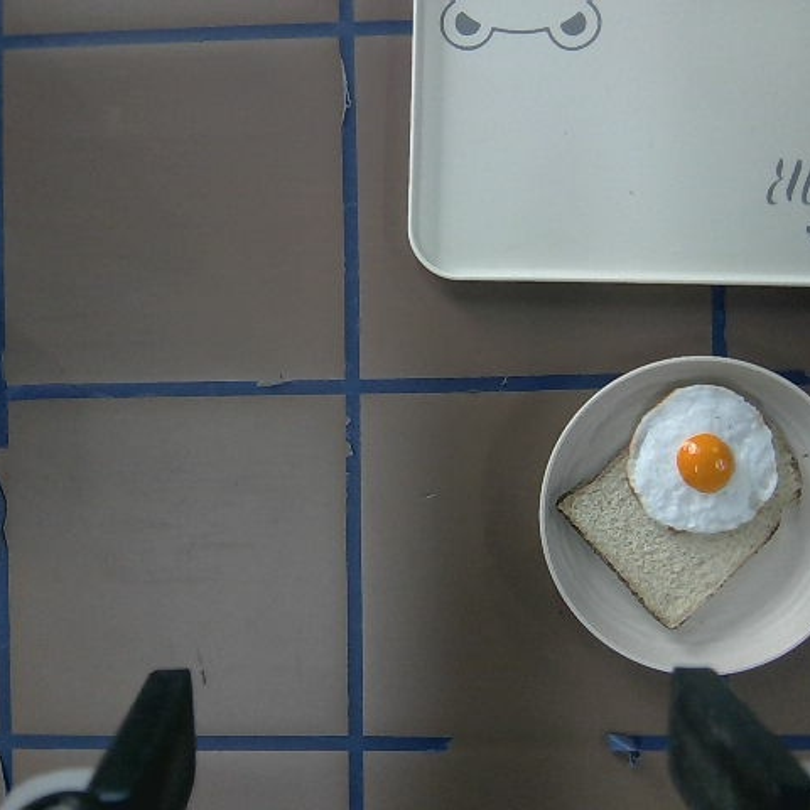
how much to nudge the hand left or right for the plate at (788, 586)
25.7 cm right
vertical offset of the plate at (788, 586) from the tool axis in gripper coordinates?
9.5 cm down
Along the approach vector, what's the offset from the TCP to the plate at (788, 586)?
around 33.4 cm
